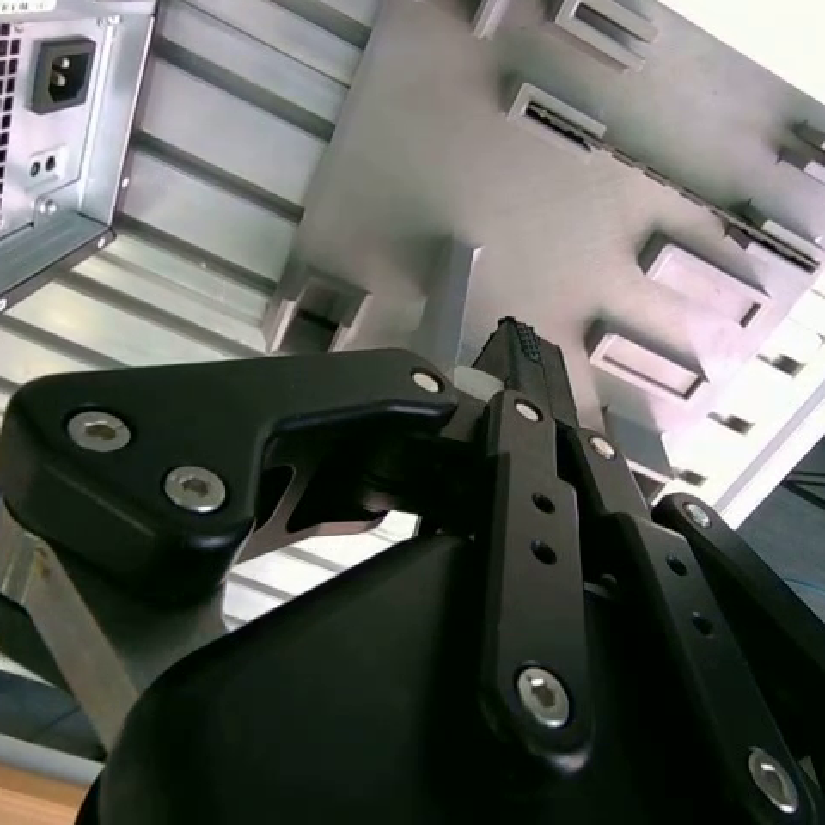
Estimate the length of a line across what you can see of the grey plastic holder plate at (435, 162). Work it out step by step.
Physical size ≈ 21.6 cm
Edge pixels: (345, 113), (802, 293)
Apparent size = √((802 - 345)² + (293 - 113)²) = 491 px
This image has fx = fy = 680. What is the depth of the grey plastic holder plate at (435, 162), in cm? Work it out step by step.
Distance from the camera = focal length · physical size / apparent size = 680 · 21.6 / 491 = 29.9 cm
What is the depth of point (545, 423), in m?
0.121
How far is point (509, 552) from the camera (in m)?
0.083
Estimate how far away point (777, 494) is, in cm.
143.9
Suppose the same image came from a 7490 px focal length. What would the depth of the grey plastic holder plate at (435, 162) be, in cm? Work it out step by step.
Distance from the camera = focal length · physical size / apparent size = 7490 · 21.6 / 491 = 329.5 cm
